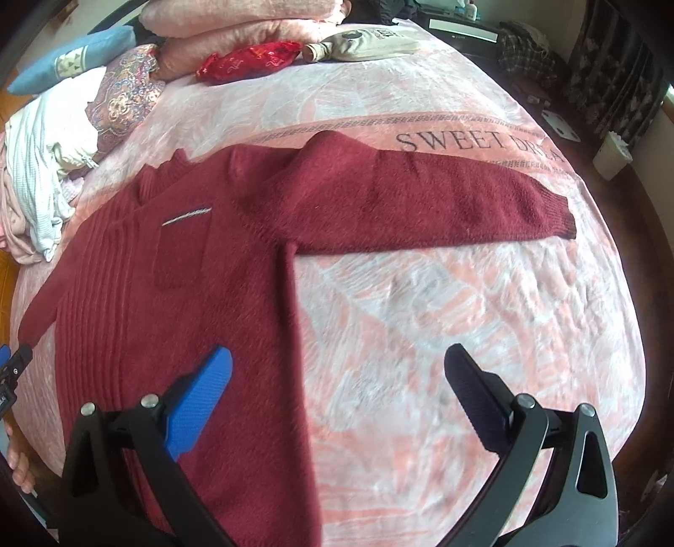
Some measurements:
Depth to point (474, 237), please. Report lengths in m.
~0.255 m
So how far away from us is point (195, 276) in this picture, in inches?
~10.2 in
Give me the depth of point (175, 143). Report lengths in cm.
~38.9 cm
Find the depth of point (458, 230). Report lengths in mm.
~259 mm
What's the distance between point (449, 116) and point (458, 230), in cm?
~23.8 cm
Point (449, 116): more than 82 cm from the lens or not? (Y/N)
N
